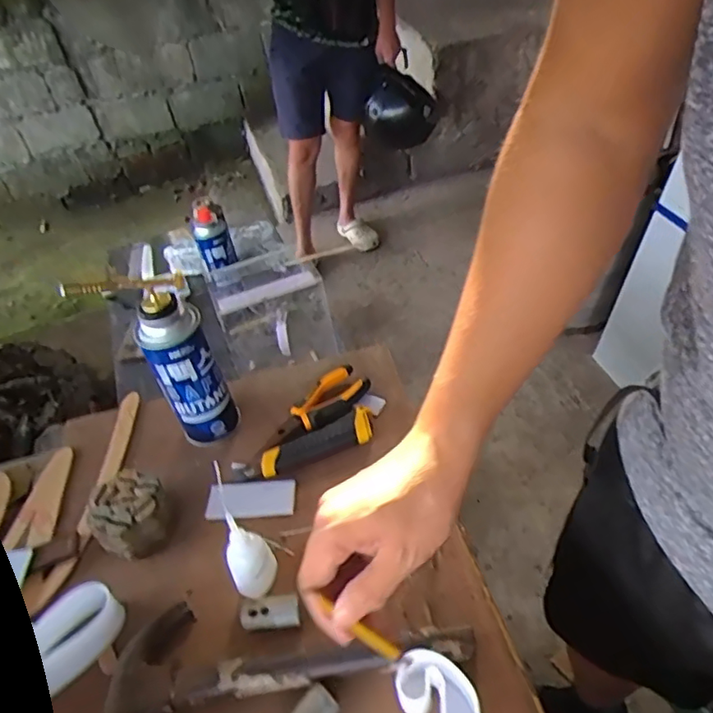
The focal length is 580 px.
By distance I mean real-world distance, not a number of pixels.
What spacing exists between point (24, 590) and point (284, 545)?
24.9 cm

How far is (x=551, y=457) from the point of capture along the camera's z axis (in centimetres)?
148.9

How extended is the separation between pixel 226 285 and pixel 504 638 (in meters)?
0.577

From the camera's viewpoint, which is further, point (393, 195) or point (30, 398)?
point (393, 195)

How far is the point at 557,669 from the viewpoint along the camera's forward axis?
3.746 ft

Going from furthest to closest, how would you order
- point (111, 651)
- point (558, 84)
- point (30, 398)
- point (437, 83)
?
1. point (437, 83)
2. point (30, 398)
3. point (111, 651)
4. point (558, 84)

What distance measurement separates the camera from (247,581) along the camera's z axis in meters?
0.513

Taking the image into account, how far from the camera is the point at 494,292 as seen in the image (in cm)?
37.3

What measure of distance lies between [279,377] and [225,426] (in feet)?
0.346

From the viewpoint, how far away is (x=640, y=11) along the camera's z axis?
0.884 feet

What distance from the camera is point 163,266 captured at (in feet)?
4.130

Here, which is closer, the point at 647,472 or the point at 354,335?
the point at 647,472

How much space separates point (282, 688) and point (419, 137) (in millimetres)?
1925

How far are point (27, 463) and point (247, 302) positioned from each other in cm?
34.1

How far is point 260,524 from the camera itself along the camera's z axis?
0.583 m

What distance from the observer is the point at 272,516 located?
0.591m

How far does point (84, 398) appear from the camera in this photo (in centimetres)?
167.4

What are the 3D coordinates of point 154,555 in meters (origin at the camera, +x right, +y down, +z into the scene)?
(-0.201, 0.198, 0.578)

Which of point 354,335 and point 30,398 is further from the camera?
point 354,335

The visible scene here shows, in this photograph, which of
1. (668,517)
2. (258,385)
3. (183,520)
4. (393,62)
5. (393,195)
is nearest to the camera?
(668,517)

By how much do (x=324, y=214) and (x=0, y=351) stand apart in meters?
1.326

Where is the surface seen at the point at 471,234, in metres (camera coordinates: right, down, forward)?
(0.448, -0.473, 2.258)

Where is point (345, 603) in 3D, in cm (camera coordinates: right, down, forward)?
(-0.7, 15.5, 36.5)
